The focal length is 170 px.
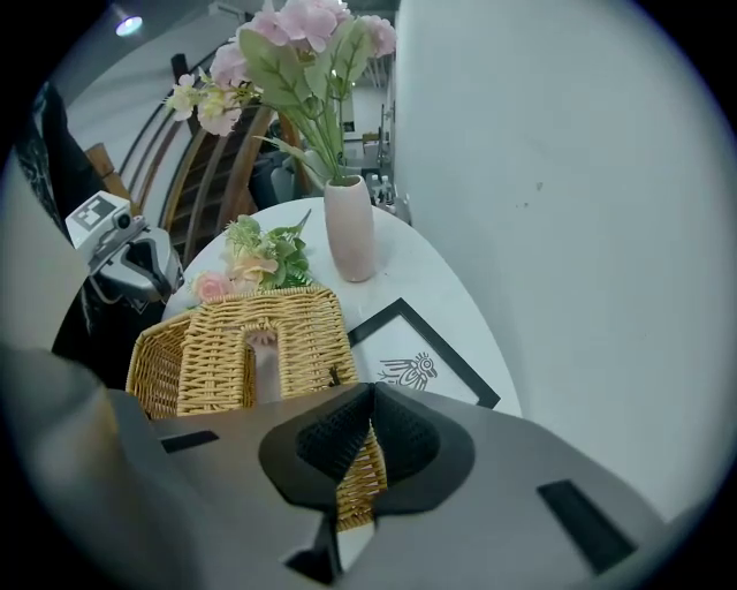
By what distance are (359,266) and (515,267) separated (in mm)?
202

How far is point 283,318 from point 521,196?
0.298 meters

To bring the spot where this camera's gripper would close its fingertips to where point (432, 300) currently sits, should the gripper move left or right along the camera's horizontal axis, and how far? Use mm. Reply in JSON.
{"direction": "right", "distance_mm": 84}

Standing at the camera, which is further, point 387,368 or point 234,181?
point 234,181

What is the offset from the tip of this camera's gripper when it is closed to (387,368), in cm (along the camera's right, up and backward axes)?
(2.3, -1.8, -6.1)

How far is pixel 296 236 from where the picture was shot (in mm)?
245

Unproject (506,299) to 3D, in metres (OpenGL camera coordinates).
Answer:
(0.183, -0.002, -0.204)

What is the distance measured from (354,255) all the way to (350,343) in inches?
4.05

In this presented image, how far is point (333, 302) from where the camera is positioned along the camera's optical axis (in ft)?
0.522

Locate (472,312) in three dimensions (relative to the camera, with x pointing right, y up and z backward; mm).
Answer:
(129, -19, -204)

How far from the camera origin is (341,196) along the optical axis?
0.157 meters

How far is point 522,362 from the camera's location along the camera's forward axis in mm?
164

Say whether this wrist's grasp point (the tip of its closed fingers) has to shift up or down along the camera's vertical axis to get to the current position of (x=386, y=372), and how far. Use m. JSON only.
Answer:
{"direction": "down", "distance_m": 0.022}

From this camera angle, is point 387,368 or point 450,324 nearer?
point 387,368

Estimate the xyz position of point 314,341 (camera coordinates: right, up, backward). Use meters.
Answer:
(-0.046, -0.035, -0.134)

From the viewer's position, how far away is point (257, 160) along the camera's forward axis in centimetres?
135.8

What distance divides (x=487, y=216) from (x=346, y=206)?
0.748 feet

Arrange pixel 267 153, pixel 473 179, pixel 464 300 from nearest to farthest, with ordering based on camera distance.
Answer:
pixel 464 300, pixel 473 179, pixel 267 153

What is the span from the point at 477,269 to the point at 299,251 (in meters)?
0.288

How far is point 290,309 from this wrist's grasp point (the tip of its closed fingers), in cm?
8.6

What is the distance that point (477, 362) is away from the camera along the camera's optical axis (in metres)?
0.168

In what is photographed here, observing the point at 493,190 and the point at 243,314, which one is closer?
the point at 243,314

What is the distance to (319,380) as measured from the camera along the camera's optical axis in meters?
0.118

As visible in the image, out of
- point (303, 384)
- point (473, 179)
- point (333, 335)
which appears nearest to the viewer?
point (303, 384)

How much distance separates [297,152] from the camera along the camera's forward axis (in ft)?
0.445

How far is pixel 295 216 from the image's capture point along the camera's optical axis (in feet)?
1.248

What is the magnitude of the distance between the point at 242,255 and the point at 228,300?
5.8 centimetres
